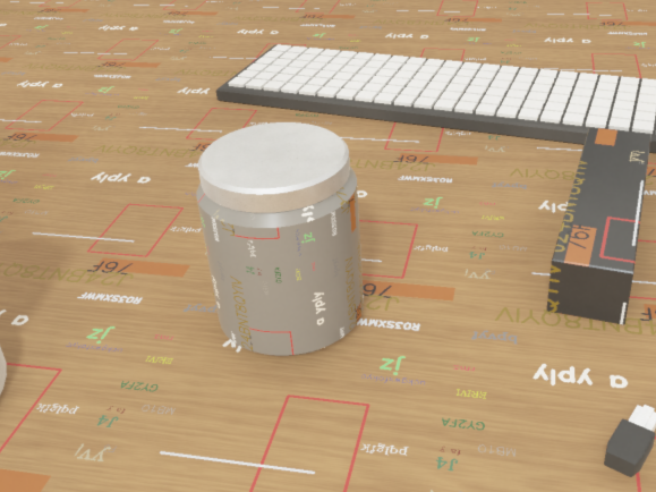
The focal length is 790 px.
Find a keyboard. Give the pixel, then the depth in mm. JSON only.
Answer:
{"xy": [465, 95], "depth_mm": 716}

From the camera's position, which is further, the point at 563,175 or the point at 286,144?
the point at 563,175

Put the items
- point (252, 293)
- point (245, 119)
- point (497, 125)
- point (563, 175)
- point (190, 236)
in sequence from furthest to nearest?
point (245, 119) > point (497, 125) > point (563, 175) > point (190, 236) > point (252, 293)

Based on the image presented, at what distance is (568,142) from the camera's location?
660 mm

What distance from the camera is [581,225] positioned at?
48.7cm

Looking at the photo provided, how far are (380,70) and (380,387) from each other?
42.4cm

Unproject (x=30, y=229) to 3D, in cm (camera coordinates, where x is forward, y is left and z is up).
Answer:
(60.4, 22.2, 1.2)

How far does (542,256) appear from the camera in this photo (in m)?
0.53

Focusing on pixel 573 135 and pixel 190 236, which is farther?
pixel 573 135

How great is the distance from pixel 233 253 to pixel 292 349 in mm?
69

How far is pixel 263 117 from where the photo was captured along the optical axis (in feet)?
2.44

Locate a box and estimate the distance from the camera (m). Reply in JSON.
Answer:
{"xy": [601, 228], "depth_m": 0.482}

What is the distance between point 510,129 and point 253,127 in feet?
0.96

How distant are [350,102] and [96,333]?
33.8 centimetres

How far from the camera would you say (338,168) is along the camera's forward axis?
0.42 metres

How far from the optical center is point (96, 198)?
63.6 centimetres

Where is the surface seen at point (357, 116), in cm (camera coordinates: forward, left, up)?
(72.8, -2.7, 12.0)

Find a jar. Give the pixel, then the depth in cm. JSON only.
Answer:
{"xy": [282, 237], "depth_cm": 41.2}

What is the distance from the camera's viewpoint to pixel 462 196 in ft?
1.97

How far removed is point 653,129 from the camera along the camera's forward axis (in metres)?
0.64

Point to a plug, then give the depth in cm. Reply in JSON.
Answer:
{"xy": [632, 441], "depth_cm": 37.8}
